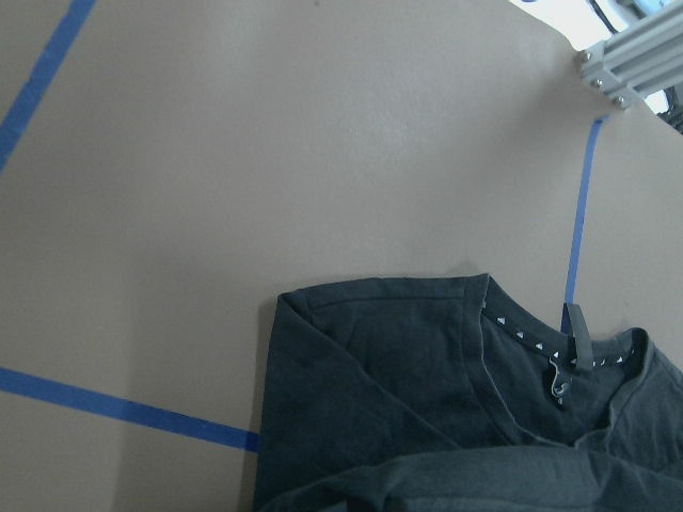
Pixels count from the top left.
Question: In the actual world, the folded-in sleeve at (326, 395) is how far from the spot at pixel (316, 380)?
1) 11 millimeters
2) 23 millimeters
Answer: 1

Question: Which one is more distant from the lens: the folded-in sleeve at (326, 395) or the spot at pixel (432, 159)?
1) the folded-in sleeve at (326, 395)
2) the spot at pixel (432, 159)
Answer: 2

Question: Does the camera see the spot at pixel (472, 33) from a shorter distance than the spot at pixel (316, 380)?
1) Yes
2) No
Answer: 2

